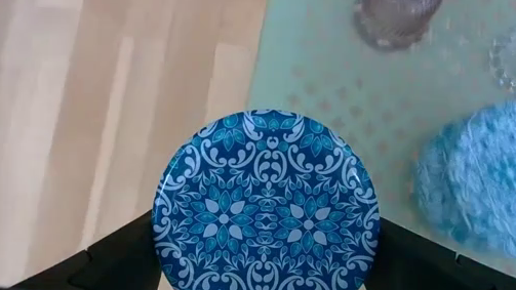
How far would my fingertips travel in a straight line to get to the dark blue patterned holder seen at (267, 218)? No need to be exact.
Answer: About 2cm.
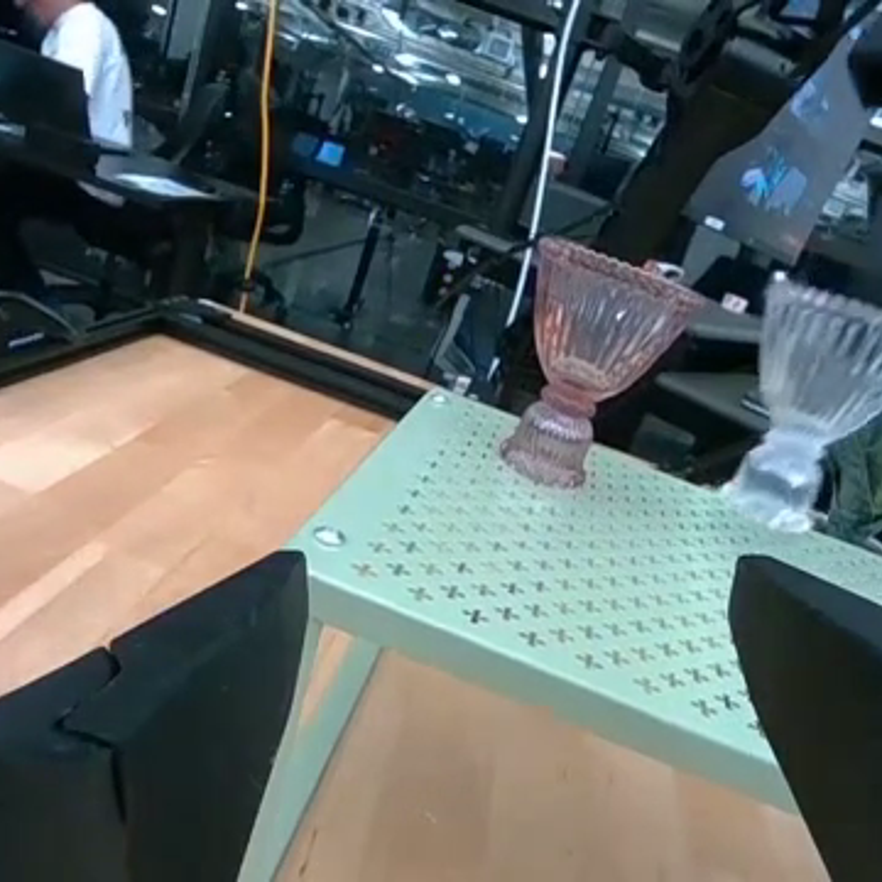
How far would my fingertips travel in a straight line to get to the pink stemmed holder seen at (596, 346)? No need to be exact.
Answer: About 20cm.
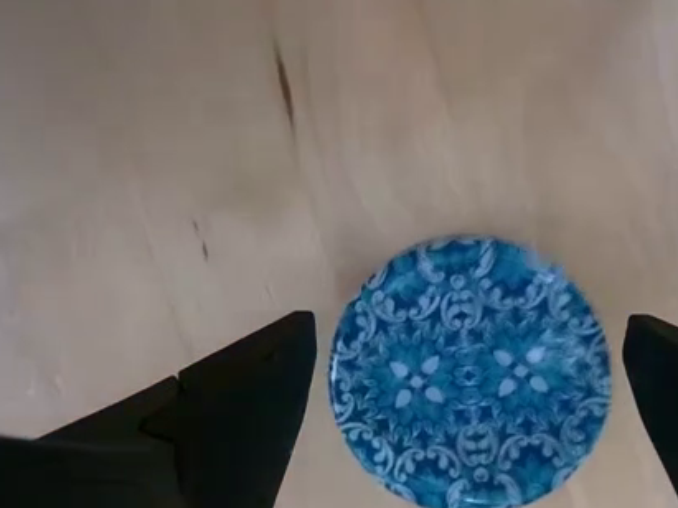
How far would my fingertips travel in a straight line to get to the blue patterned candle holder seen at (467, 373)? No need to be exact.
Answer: About 1cm.
